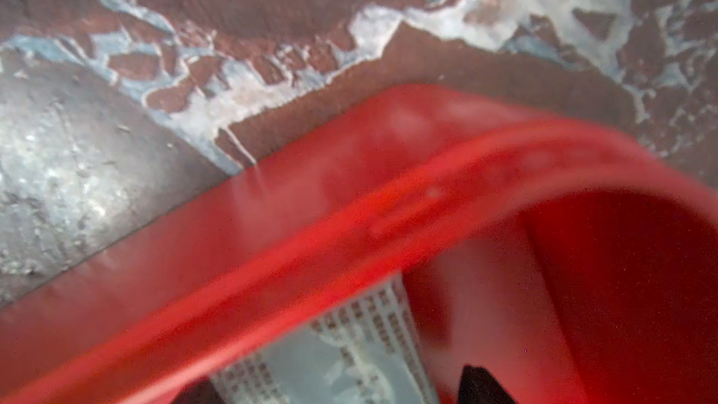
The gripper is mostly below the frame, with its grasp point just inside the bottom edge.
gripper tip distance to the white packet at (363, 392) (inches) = 0.4
